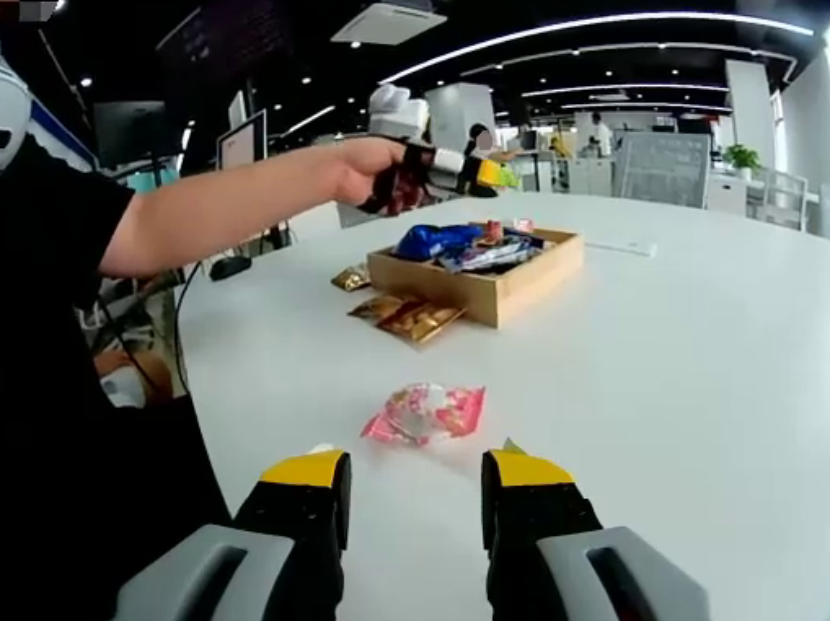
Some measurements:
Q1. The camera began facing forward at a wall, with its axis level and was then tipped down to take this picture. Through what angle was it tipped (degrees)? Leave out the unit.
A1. 24

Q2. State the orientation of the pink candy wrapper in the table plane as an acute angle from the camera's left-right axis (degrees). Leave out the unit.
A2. 0

